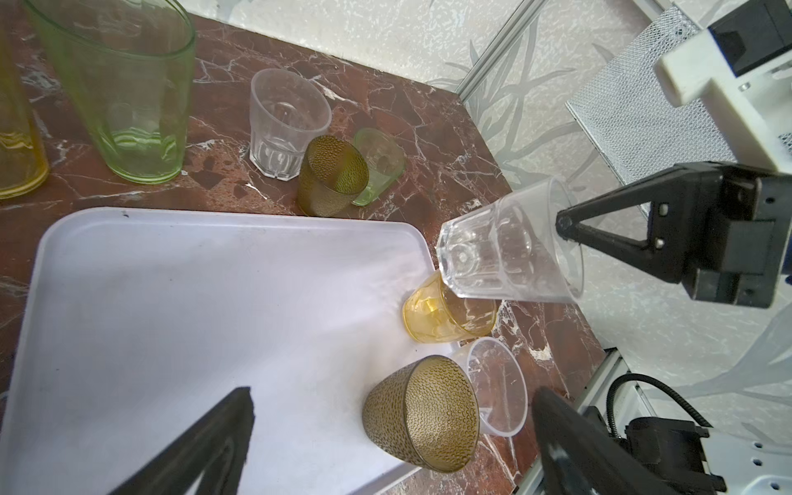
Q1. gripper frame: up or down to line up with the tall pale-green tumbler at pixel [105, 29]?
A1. It's up.

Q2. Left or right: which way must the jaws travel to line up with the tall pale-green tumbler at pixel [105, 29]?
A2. I'd say left.

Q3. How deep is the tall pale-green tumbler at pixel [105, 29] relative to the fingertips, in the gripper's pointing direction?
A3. Around 187 mm to go.

